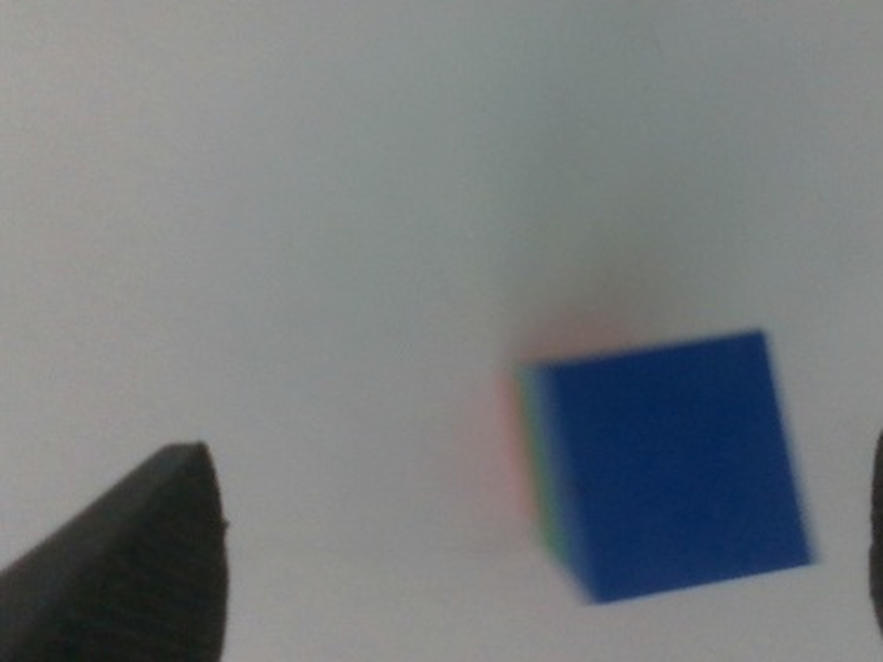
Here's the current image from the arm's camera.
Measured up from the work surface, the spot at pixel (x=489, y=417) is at 0.0 cm.
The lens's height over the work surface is 37.0 cm.
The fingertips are 24.9 cm off the work surface.
